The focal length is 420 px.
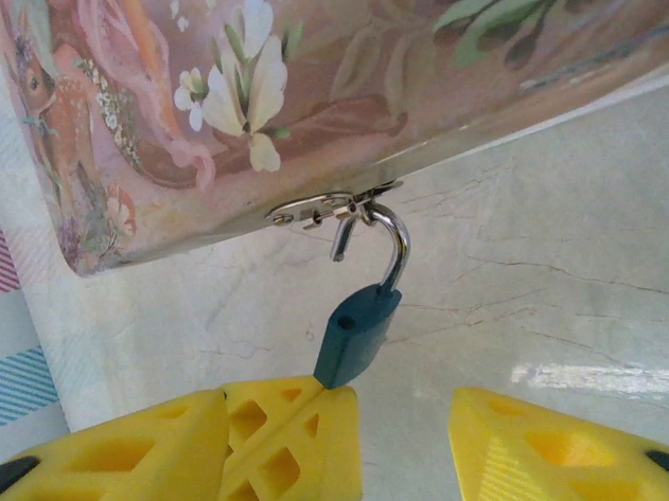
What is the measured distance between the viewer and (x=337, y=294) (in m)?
0.19

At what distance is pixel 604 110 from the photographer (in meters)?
0.12

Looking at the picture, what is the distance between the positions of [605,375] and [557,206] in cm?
5.6

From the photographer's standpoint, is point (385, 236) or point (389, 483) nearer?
point (385, 236)

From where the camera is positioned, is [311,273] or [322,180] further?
[311,273]

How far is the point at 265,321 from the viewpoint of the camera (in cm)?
23.1

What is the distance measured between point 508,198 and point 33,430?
71.1 cm

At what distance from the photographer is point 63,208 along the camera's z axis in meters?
0.15

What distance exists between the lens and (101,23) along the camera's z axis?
10.6cm

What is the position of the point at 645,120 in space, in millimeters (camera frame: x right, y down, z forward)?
(83, -35, 111)

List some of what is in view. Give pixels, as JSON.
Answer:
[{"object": "shackle", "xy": [401, 248]}]

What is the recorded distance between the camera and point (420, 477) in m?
0.19

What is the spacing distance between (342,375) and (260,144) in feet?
0.22

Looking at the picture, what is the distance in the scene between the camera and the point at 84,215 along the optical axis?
138 mm

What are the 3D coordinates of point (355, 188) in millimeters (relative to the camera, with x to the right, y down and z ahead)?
(4, -13, 84)

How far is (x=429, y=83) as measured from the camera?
0.205ft

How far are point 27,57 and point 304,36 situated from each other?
0.12 metres

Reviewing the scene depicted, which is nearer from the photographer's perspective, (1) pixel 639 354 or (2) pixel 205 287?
(1) pixel 639 354
